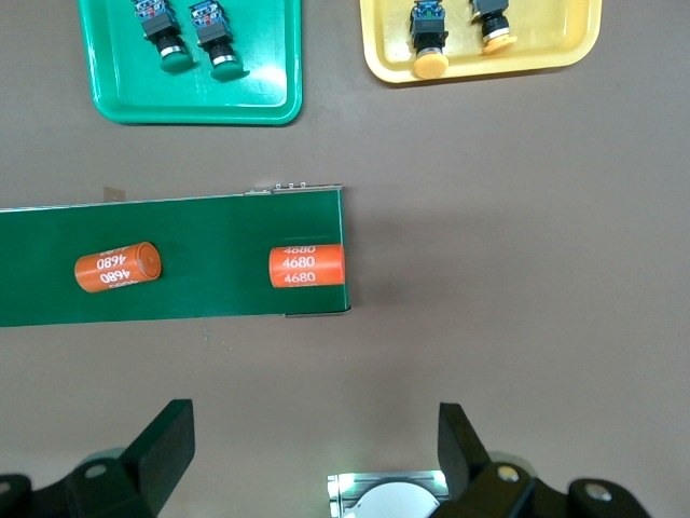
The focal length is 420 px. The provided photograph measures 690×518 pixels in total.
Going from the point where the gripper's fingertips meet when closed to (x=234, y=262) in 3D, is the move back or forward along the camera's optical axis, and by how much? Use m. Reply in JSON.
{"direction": "forward", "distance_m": 0.341}

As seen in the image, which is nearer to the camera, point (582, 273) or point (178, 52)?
point (178, 52)

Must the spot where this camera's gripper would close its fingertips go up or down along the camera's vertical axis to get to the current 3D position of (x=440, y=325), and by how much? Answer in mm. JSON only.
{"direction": "down", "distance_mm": 33}

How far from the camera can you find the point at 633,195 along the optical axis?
541 millimetres

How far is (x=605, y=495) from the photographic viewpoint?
0.094 metres

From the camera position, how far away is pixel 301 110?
1.710 ft

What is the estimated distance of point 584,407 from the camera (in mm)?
631

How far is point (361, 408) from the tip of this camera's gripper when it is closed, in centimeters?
50.5

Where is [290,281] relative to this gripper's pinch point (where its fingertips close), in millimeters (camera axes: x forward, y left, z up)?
(315, 55, 36)

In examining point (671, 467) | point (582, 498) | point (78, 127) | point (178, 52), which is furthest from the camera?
point (671, 467)

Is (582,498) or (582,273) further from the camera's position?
(582,273)

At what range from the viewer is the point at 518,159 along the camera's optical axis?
20.93 inches

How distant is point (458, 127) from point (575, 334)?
339mm

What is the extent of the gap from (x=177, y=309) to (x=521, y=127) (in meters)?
0.487

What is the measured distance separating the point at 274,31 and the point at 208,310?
0.347 meters

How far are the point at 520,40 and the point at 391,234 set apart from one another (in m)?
0.279

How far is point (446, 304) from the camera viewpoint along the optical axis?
58.9 centimetres

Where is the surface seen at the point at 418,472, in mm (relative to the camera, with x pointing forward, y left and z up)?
(671, -115, -342)

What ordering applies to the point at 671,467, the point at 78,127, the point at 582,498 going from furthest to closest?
1. the point at 671,467
2. the point at 78,127
3. the point at 582,498

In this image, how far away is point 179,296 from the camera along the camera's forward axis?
0.516m

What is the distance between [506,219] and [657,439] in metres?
0.439

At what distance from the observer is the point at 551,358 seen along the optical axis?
60.9 centimetres

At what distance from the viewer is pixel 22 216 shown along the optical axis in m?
0.492

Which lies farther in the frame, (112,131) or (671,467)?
(671,467)

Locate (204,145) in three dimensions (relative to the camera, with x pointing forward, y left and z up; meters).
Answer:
(0.535, 0.185, 0.149)

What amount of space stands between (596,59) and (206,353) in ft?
2.122

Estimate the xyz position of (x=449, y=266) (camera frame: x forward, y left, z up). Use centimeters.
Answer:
(57.3, -13.9, -0.7)
